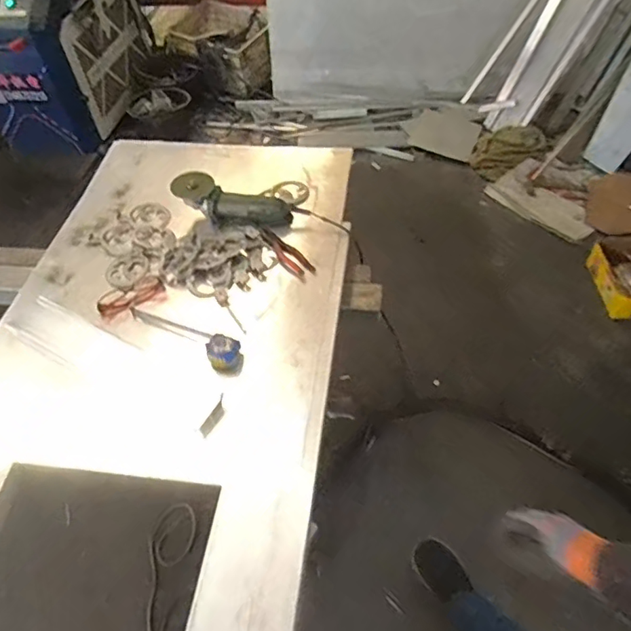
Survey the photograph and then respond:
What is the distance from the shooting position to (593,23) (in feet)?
7.69

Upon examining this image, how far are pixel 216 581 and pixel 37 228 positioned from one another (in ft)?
6.86

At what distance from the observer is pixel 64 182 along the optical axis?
2.37 metres

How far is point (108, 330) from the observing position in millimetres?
1051

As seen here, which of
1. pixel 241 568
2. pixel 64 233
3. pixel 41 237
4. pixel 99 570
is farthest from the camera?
pixel 41 237

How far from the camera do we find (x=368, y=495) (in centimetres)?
155.0

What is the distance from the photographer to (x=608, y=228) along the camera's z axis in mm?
2098

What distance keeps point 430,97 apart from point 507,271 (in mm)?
1010

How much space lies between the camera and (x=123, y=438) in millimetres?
921

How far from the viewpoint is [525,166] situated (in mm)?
2237

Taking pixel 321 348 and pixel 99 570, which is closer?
pixel 321 348

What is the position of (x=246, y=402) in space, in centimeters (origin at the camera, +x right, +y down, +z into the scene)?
(-12.7, 16.1, 97.0)

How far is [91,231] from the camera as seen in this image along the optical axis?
1265 millimetres

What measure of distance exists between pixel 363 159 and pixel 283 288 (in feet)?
4.83

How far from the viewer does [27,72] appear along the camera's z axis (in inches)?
84.15

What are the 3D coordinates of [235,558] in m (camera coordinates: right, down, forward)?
(-0.121, 0.366, 0.793)

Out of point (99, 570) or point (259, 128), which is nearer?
point (99, 570)

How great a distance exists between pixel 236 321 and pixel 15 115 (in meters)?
1.86

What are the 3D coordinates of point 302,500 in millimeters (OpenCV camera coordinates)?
(-22, 306, 869)

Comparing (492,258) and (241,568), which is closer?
(241,568)

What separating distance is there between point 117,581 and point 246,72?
228.6cm

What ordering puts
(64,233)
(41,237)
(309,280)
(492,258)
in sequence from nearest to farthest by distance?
1. (309,280)
2. (64,233)
3. (492,258)
4. (41,237)

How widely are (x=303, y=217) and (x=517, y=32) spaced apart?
166.9cm
